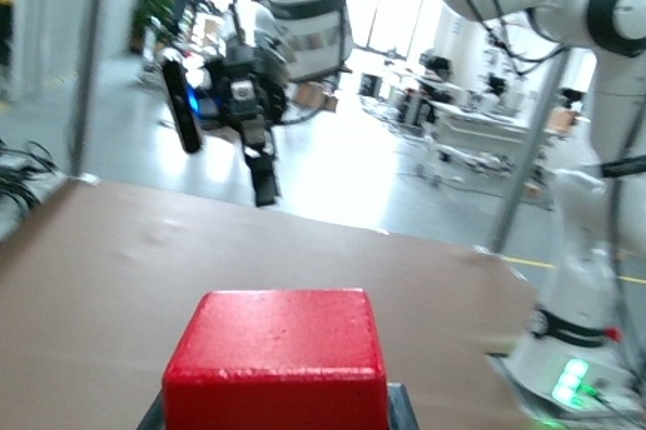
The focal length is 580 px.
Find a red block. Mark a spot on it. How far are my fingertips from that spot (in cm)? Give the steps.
Where the fingertips would meet: pixel (285, 415), depth: about 16.4 cm
Red block: pixel (275, 375), depth: about 12.4 cm
Forward = object depth - fingertip depth = 12.4 - 16.4 = -4.0 cm
Right of the fingertips: about 0.0 cm
Down from the fingertips: about -2.4 cm
Total distance = sqrt(forward^2 + right^2 + down^2) = sqrt((-4.0)^2 + 0.0^2 + (-2.4)^2) = 4.7 cm
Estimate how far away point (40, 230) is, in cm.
115.9
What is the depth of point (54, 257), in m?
1.070
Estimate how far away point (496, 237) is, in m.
1.784
